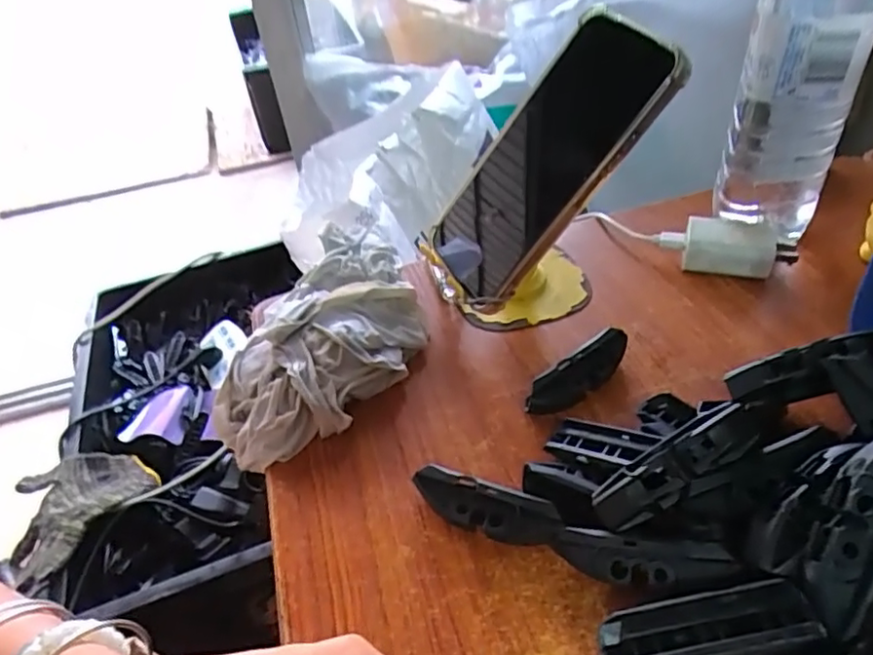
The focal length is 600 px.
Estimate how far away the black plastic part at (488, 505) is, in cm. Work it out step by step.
Edges: (413, 478), (563, 526)
Real size ~ 7.2 cm
Size in pixels = sqrt((563 - 413)**2 + (526 - 478)**2) = 157 px
Depth = focal length * real size / size in pixels = 600 * 7.2 / 157 = 27.5 cm
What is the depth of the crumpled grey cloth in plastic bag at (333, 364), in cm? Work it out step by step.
Edges: (399, 259), (238, 464)
Real size ~ 15.8 cm
Size in pixels = sqrt((399 - 238)**2 + (464 - 259)**2) = 261 px
Depth = focal length * real size / size in pixels = 600 * 15.8 / 261 = 36.3 cm
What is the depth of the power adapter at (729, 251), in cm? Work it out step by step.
Edges: (684, 242), (776, 252)
Real size ~ 6.2 cm
Size in pixels = sqrt((776 - 684)**2 + (252 - 242)**2) = 93 px
Depth = focal length * real size / size in pixels = 600 * 6.2 / 93 = 40.0 cm
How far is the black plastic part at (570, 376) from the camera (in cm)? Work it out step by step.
Edges: (525, 411), (628, 338)
Real size ~ 6.9 cm
Size in pixels = sqrt((628 - 525)**2 + (411 - 338)**2) = 126 px
Depth = focal length * real size / size in pixels = 600 * 6.9 / 126 = 32.9 cm
